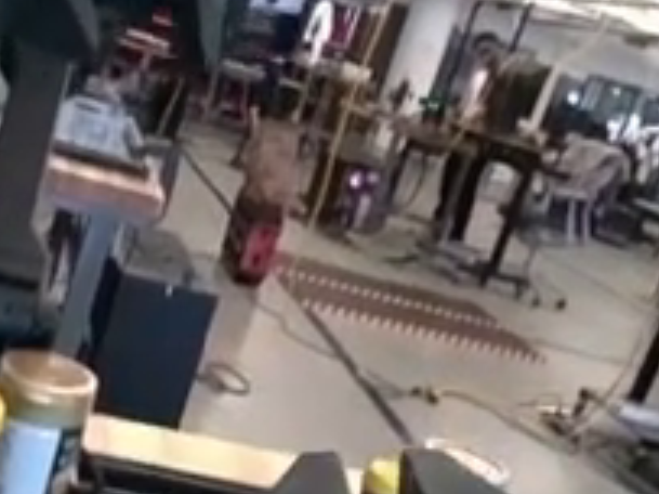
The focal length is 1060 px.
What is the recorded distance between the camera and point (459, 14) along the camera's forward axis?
5643 millimetres

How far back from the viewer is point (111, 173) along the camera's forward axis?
1990mm

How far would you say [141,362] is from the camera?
247.1 cm

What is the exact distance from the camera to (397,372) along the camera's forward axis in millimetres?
4453

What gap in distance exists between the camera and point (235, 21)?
1.437ft

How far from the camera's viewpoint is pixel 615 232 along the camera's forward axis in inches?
221.36

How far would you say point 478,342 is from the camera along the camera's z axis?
17.582ft

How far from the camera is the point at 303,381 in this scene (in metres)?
3.958
